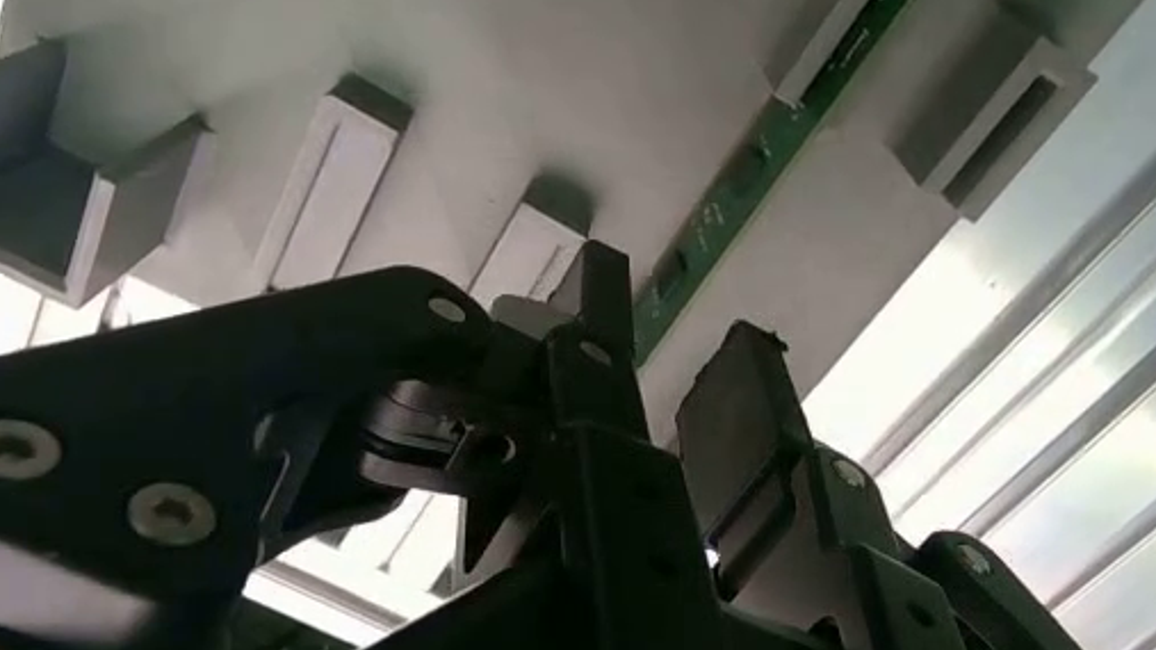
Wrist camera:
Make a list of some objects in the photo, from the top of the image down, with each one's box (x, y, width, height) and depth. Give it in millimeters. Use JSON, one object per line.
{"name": "gray slotted block", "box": [892, 9, 202, 210], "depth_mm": 177}
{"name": "gray slotted block", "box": [255, 75, 158, 215], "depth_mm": 195}

